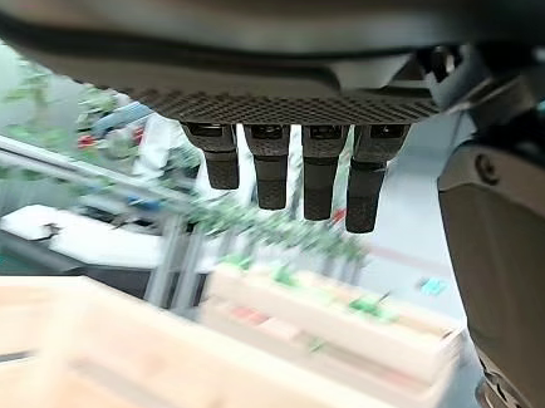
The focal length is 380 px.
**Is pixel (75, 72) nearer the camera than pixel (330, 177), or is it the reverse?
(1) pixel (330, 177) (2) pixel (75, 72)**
(2) pixel (75, 72)

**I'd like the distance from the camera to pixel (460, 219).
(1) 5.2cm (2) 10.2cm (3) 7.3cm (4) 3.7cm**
(3) 7.3cm

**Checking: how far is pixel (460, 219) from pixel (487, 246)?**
0.7cm

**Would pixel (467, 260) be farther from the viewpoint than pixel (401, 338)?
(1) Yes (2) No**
(2) No

